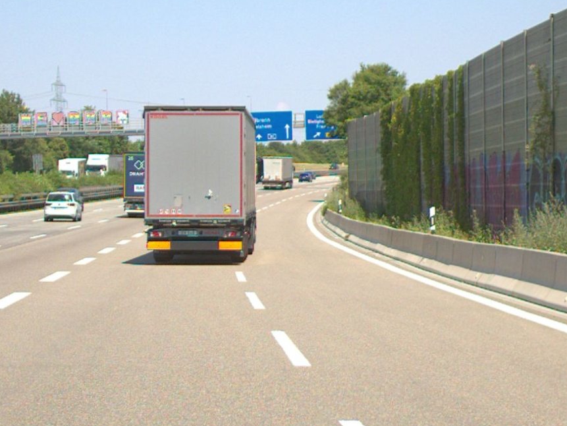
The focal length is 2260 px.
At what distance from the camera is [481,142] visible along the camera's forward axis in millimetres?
65450

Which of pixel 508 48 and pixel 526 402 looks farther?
pixel 508 48

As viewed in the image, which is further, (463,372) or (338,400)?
(463,372)

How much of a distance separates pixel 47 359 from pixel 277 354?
2534 millimetres

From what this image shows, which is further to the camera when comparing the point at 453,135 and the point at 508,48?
the point at 453,135

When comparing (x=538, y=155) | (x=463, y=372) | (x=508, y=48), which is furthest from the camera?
(x=508, y=48)

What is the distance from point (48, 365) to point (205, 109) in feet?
114

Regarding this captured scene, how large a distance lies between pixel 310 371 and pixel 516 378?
1.93 meters

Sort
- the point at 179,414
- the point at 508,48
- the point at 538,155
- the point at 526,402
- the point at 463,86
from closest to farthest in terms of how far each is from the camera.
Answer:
the point at 179,414, the point at 526,402, the point at 538,155, the point at 508,48, the point at 463,86

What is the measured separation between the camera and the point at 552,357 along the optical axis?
2348 cm

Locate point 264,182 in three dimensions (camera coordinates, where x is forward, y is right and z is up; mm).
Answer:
(55464, -477, 739)

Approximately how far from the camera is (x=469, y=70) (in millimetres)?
69205

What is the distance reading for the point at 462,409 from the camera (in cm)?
1722

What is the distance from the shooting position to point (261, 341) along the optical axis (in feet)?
83.3

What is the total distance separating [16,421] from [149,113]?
131 ft

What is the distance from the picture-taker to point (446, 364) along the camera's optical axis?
2208 centimetres

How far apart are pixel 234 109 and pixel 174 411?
39.2m

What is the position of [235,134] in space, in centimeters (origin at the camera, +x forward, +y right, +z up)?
(5581, -120, 192)

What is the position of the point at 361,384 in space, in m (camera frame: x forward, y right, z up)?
(19.60, 0.67, -1.48)

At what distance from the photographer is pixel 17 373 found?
20468 millimetres

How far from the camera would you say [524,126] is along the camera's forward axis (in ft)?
184

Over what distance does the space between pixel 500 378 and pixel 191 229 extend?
3555 centimetres

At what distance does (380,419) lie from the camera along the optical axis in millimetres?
16470
